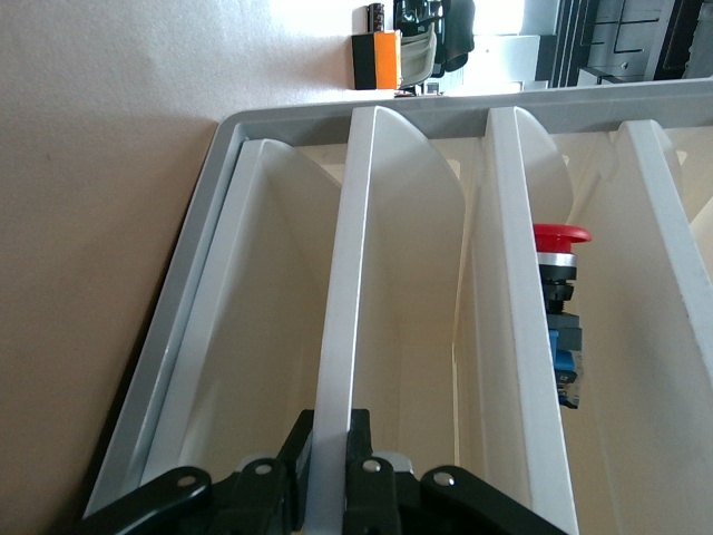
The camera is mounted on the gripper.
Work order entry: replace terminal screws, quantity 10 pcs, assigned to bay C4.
Operator: The spot at pixel (x=335, y=368) is how far from the red-capped button at pixel (x=558, y=291), in millimetres? Format: JSON
Robot: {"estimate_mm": 105}
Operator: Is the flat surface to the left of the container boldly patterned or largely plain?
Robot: The surface is largely plain, without any bold pattern.
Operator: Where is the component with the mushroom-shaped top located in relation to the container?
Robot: It is inside one of the container's compartments, next to a divider.
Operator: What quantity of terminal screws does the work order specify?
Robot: 10 pcs
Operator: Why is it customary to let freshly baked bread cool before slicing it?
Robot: Cooling allows the crumb to set, so that the bread slices cleanly without becoming gummy.
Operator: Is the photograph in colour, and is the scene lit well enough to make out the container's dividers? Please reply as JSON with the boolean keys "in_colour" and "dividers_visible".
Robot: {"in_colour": true, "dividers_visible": true}
Operator: Please give distance of the spot at (x=46, y=389) from the spot at (x=468, y=310). (in millimetres) Format: JSON
Robot: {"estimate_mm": 226}
